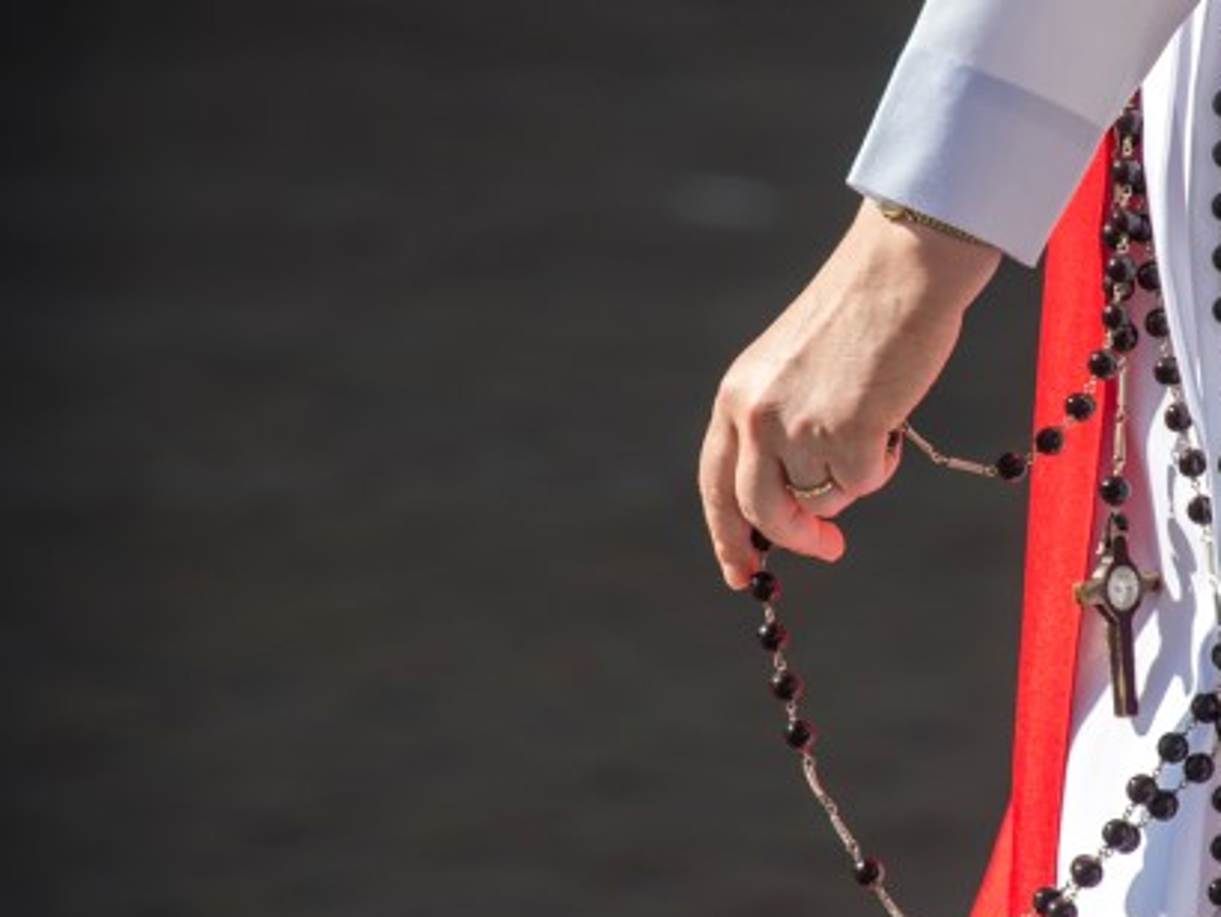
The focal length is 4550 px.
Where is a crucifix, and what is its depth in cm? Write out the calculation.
Location: (1118, 611)
Edge pixels: (1115, 537), (1124, 713)
Span in pixels = sqrt((1124 - 1115)^2 + (713 - 537)^2) = 176 px
True span ≈ 6.3 cm
Distance = focal length * true span / span in pixels = 4550 * 6.3 / 176 = 162.9 cm
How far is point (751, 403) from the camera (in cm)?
151.8
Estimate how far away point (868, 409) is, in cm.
150.5
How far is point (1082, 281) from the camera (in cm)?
169.0
